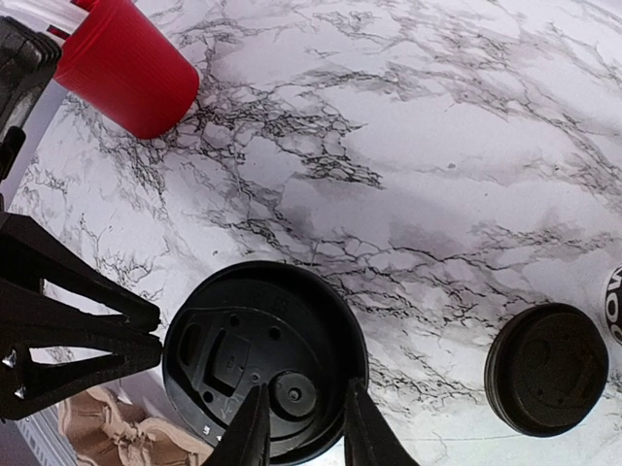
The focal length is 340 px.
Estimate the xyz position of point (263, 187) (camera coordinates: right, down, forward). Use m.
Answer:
(-0.032, -0.035, 0.275)

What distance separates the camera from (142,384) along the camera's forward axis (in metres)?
0.26

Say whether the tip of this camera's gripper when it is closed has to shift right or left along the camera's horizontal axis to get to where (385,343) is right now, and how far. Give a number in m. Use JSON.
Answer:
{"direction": "right", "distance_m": 0.055}

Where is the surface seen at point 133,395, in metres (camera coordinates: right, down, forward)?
(-0.160, 0.156, 0.262)

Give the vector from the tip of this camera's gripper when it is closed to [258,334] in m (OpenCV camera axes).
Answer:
(-0.018, -0.014, 0.024)

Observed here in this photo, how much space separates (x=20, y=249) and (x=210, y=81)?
0.941 ft

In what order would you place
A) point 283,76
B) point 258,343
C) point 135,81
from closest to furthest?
point 258,343 < point 135,81 < point 283,76

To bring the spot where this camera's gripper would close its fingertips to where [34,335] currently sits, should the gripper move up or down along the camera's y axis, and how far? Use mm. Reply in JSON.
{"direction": "up", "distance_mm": 17}

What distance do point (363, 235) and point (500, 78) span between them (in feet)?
0.61

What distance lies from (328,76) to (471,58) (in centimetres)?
13.5

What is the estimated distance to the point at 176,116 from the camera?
0.32m

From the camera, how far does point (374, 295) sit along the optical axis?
0.743ft

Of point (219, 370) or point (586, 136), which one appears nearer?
point (219, 370)

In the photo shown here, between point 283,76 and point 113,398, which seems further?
point 283,76

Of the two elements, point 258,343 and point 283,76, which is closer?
point 258,343

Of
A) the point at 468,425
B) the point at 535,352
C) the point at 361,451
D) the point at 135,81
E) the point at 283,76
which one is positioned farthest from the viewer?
the point at 283,76

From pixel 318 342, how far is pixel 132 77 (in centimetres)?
28.2

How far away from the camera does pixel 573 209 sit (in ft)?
0.64

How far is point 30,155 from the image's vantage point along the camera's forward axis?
0.45 meters

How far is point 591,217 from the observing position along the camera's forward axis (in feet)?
0.62

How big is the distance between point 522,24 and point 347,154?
0.770 feet

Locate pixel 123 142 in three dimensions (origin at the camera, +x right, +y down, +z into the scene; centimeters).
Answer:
(-21.3, -10.5, 35.2)

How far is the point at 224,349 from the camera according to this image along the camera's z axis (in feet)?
0.40

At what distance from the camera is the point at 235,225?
274 millimetres

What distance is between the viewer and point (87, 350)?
0.29 metres

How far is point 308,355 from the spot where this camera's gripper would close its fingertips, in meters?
0.02

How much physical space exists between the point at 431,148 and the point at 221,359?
8.29 inches
